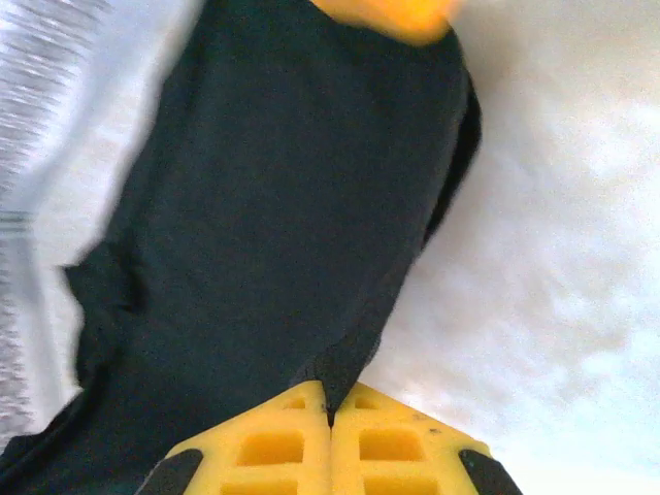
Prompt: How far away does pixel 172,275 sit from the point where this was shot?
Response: About 41.9 cm

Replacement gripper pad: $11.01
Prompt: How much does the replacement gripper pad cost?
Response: $11.01

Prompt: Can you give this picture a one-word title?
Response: Grasp

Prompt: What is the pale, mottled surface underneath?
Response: The pale surface lies under the dark fabric.

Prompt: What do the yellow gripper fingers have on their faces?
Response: They have rectangular recesses separated by ribs, like a grid.

